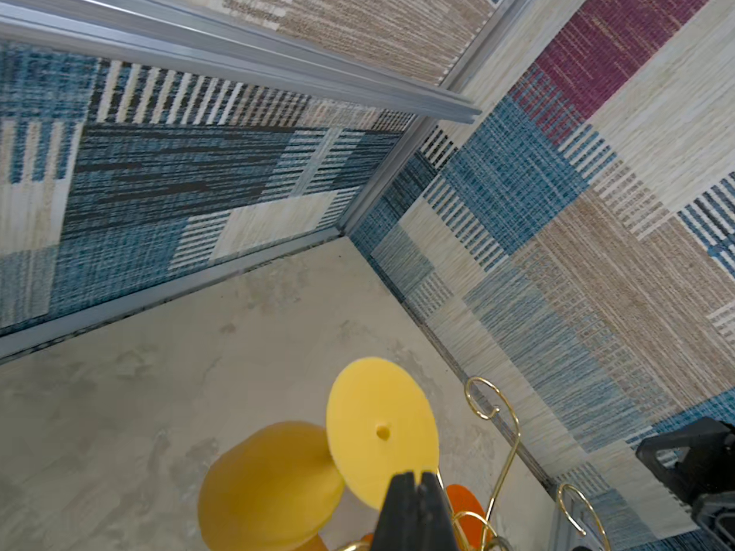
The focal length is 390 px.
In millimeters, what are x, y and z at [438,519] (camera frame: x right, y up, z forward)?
(14, -45, 77)

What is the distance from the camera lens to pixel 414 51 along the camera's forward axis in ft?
1.88

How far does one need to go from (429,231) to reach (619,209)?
36.8 cm

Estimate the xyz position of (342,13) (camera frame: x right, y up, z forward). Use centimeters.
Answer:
(-2.4, 26.2, 42.5)

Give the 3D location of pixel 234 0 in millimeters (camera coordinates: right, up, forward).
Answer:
(-107, 212, 338)

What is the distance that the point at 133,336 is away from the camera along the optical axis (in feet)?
1.72

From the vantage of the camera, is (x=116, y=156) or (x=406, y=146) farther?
(x=406, y=146)

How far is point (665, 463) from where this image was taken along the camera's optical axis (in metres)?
0.28

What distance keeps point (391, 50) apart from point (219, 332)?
1.450ft

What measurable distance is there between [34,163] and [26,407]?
0.23 meters

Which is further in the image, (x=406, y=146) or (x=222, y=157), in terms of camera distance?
(x=406, y=146)

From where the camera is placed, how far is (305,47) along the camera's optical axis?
34.4cm

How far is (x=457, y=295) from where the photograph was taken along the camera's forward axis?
850 millimetres

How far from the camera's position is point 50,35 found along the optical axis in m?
0.21

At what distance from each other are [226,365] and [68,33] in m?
0.42

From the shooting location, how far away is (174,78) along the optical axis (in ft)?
1.21

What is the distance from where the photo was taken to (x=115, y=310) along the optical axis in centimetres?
54.5

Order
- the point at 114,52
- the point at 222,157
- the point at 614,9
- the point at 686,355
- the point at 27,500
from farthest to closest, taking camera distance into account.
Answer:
1. the point at 686,355
2. the point at 614,9
3. the point at 222,157
4. the point at 27,500
5. the point at 114,52

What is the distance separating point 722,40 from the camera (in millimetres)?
498

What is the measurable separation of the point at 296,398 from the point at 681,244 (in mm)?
654

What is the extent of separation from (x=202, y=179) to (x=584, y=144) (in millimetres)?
590

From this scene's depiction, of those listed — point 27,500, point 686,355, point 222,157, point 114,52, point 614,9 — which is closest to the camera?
point 114,52

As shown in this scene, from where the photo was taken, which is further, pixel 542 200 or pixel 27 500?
pixel 542 200
